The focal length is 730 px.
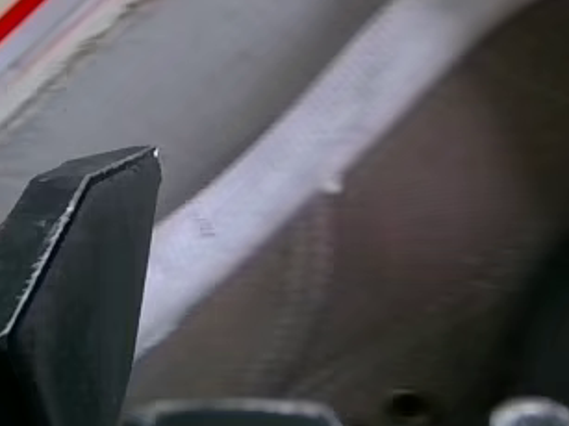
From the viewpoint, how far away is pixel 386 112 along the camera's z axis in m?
0.143

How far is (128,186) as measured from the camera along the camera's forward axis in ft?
0.290

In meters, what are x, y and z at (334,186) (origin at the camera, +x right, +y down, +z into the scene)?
(0.010, -0.005, 0.144)

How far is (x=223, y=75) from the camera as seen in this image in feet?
0.531

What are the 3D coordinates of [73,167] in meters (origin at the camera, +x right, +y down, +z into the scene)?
(-0.025, -0.005, 0.087)

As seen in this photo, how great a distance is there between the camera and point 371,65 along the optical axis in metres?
0.149

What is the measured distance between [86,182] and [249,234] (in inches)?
2.79

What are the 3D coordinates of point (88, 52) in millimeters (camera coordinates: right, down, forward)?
(-39, -32, 145)

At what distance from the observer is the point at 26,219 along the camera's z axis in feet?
0.238

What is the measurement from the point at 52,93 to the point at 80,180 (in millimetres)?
76

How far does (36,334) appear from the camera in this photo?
6.3 cm

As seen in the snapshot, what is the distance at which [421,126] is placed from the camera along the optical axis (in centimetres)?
14.3

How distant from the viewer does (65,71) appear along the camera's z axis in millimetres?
146

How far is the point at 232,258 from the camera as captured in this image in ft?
0.484
